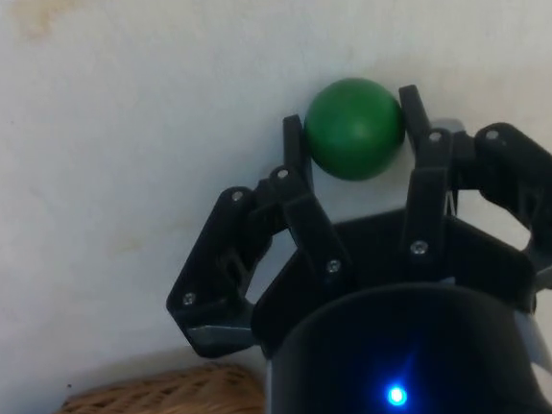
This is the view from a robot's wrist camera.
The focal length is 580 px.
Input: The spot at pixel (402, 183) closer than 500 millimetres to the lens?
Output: yes
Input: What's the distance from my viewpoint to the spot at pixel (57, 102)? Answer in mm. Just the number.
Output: 284
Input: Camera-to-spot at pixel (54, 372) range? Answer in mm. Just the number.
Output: 366
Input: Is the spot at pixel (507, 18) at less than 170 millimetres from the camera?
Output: no
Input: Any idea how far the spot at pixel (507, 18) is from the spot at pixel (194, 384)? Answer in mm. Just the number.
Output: 242
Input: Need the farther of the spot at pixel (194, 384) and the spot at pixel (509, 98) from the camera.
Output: spot at pixel (194, 384)
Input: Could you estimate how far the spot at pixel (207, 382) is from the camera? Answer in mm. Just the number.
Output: 327
